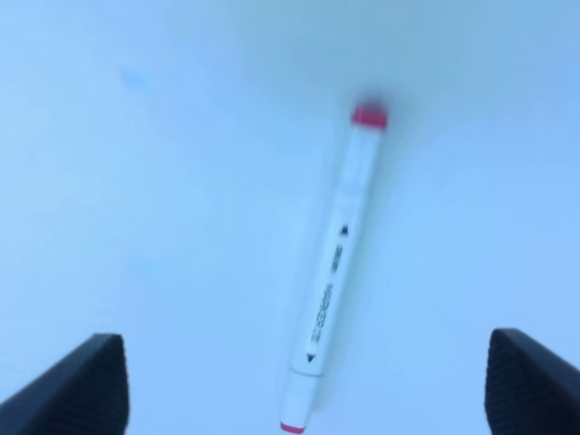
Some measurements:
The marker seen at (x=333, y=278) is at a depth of 9.4 in.
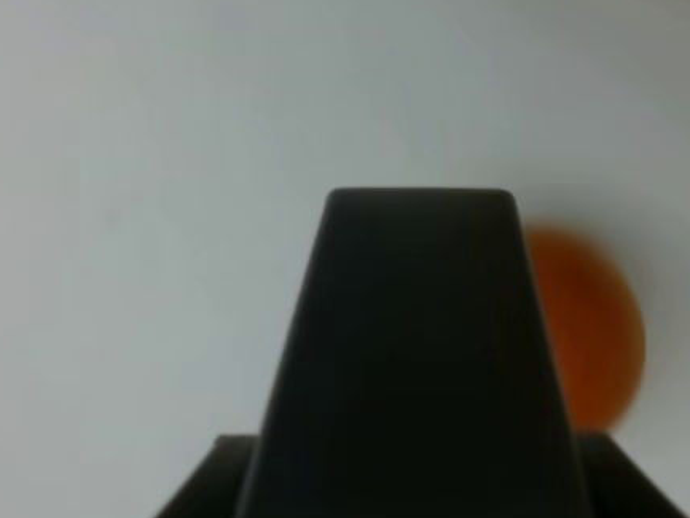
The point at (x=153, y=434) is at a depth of 13.5 in.
